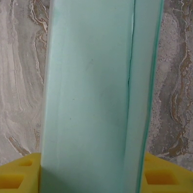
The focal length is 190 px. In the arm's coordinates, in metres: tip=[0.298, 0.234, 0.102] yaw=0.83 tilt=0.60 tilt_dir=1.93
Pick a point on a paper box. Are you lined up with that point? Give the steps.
Paper box: pixel (93, 94)
Spot straight below the gripper: (81, 161)
Gap right in the picture ≈ -0.001 m
Gap up in the picture ≈ 0.031 m
Picture right, in the arm's axes = (cos(yaw), sin(yaw)) = (cos(0.83), sin(0.83)) = (0.675, 0.738)
Picture up, in the arm's axes = (-sin(yaw), cos(yaw)) = (-0.738, 0.675)
Move = gap right × picture right + gap up × picture up = -0.001 × (0.675, 0.738) + 0.031 × (-0.738, 0.675) = (-0.024, 0.020) m
Target = tip + move = (0.298, 0.234) + (-0.024, 0.020) = (0.274, 0.254) m
Distance to move = √((-0.024)² + 0.020²) = 0.031 m
Lined up (within 0.02 m)? 0.031 ≥ 0.02, so no
